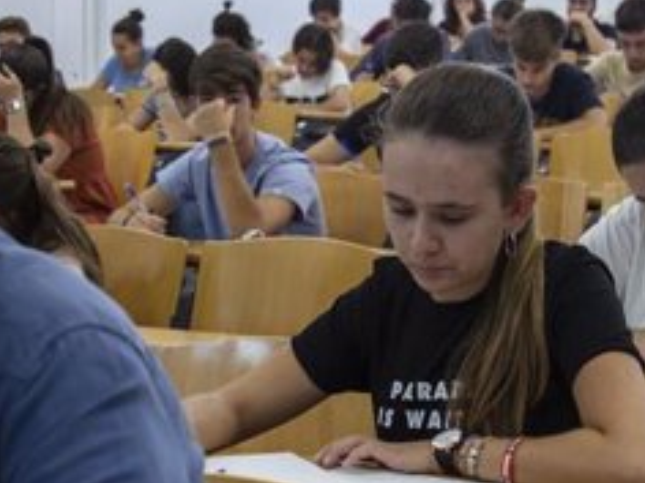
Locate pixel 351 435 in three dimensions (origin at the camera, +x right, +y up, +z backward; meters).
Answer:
(0.04, -0.25, -2.14)

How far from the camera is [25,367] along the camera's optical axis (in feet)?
3.42

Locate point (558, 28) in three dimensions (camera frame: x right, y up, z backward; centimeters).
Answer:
(83, 75, -592)

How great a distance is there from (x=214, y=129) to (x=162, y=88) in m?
3.12

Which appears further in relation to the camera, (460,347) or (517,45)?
(517,45)

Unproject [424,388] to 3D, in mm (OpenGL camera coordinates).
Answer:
(122, -175, -1992)

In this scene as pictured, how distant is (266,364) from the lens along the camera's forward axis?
211 centimetres

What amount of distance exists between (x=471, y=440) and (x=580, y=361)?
6.0 inches

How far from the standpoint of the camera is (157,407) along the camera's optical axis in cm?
105

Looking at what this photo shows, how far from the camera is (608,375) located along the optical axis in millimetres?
1861

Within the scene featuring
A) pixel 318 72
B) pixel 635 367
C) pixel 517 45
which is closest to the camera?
pixel 635 367

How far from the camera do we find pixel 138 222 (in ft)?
15.0

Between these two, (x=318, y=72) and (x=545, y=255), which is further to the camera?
(x=318, y=72)

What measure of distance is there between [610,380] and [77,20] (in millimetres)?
10380

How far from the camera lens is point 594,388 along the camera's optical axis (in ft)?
6.09

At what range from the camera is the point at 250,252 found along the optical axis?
130 inches

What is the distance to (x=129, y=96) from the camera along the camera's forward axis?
9114 mm

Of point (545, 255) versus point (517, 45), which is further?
point (517, 45)

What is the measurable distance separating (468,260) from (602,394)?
0.74ft

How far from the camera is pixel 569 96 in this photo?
5928 mm

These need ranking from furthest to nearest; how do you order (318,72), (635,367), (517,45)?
1. (318,72)
2. (517,45)
3. (635,367)

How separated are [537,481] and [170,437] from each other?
33.5 inches

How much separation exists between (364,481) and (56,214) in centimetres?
124
